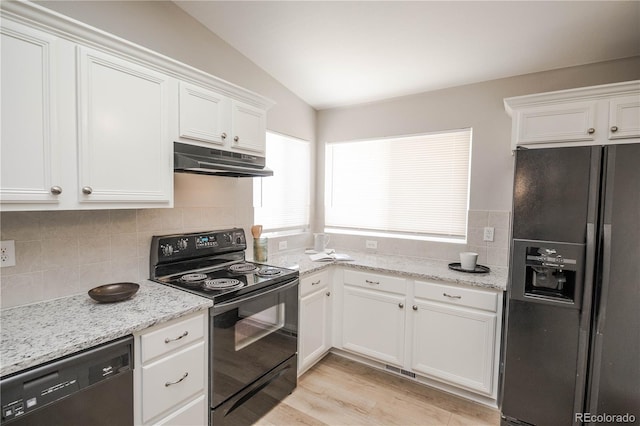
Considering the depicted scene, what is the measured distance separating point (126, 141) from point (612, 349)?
274 cm

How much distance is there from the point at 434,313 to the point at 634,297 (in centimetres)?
107

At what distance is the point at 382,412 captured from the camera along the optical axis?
6.86ft

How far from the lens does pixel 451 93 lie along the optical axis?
2.65m

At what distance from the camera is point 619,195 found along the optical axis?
1597 millimetres

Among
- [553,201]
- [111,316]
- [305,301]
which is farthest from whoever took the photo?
[305,301]

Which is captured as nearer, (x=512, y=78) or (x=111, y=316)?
(x=111, y=316)

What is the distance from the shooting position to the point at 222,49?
7.69 feet

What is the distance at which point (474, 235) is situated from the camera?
2.58m

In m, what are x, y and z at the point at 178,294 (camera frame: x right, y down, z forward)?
(-0.78, 0.45, 1.67)

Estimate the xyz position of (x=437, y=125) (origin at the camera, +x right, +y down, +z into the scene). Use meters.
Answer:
(1.05, -0.78, 2.72)

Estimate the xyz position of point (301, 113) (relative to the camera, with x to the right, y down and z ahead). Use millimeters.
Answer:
(-192, -1031, 3160)

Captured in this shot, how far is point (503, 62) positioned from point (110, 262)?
9.65 feet

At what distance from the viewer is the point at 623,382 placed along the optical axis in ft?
5.27

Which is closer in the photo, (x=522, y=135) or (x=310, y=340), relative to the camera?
(x=522, y=135)

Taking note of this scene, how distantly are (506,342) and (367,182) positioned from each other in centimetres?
183

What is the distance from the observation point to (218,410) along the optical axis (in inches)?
65.1

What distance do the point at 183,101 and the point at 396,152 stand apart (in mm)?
1951

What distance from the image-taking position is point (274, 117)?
9.20 feet

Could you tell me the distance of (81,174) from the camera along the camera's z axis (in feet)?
4.50

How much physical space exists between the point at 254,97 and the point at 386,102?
1.39 m

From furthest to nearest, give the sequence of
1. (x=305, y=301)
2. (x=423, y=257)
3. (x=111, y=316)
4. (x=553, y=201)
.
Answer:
(x=423, y=257)
(x=305, y=301)
(x=553, y=201)
(x=111, y=316)
